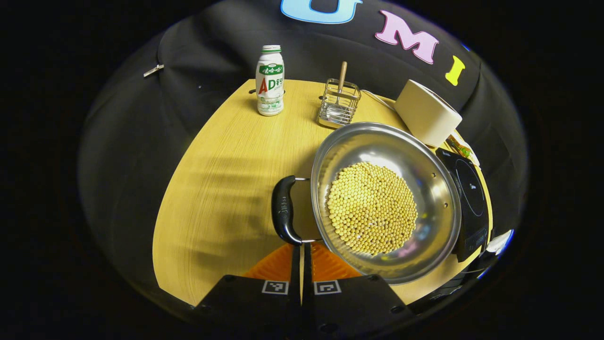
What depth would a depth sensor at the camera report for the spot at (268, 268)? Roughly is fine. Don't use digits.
nine centimetres
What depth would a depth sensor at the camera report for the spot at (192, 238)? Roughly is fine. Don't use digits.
fifteen centimetres
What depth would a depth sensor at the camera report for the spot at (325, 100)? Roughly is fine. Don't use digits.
thirty centimetres
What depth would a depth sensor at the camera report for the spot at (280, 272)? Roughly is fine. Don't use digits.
eight centimetres
